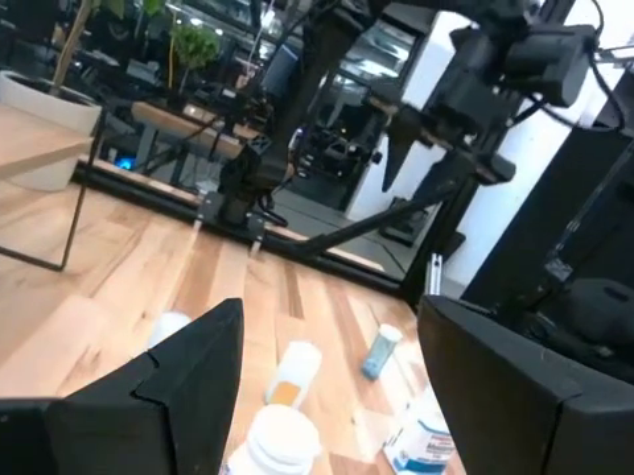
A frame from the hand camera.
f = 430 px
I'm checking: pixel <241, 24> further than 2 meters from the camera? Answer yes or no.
yes
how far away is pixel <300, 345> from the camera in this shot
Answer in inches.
About 14.9 inches.
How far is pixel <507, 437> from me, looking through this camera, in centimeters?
7.0 centimeters, roughly.
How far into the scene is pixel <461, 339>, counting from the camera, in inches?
About 3.3 inches from the camera.
